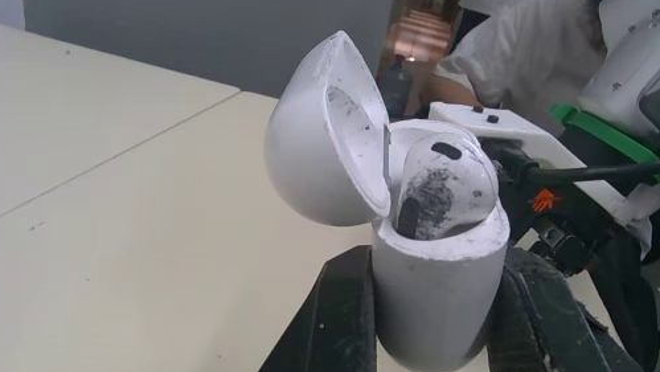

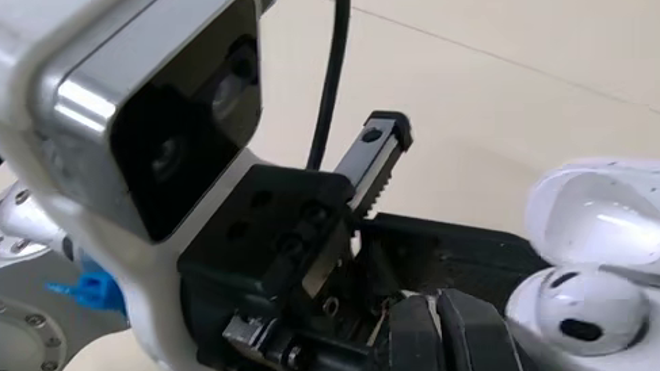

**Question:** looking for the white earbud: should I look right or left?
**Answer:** right

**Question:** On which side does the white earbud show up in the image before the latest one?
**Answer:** right

